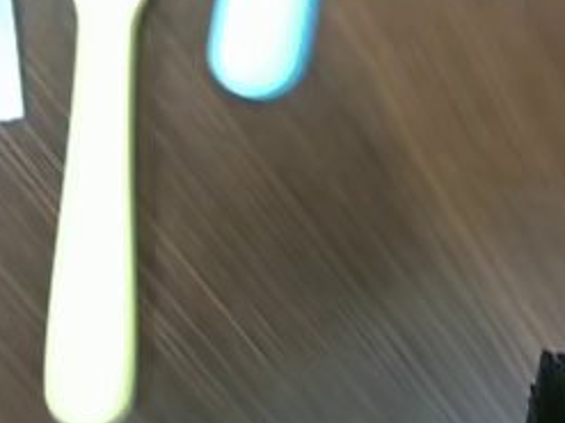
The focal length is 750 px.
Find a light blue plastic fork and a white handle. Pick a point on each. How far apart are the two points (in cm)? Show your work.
Light blue plastic fork: at (261, 30), depth ≈ 17.5 cm
White handle: at (94, 289), depth ≈ 17.7 cm
Offset across the image ≈ 7.3 cm
Depth offset = 17.7 − 17.5 = 0.2 cm
Straight-line distance = √(offset across the image² + depth offset²) = √(7.3² + 0.2²) = 7.3 cm
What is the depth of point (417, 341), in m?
0.197
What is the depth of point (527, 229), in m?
0.195
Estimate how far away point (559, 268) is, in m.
0.198
